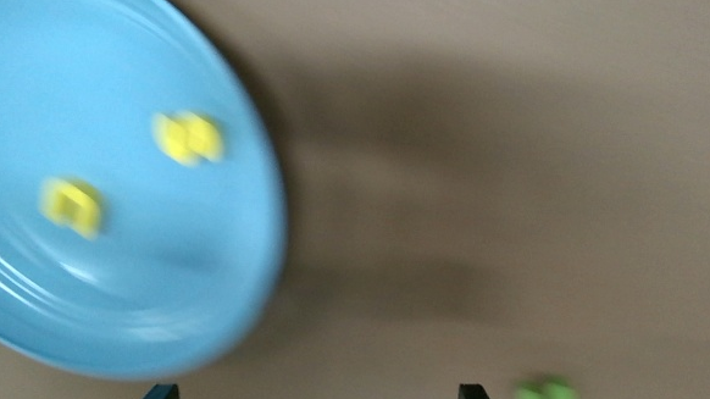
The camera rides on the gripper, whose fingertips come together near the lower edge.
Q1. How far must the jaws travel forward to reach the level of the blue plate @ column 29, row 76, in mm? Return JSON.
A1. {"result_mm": 50}

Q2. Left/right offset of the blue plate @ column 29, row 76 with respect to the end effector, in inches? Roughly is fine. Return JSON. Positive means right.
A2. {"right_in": -5}

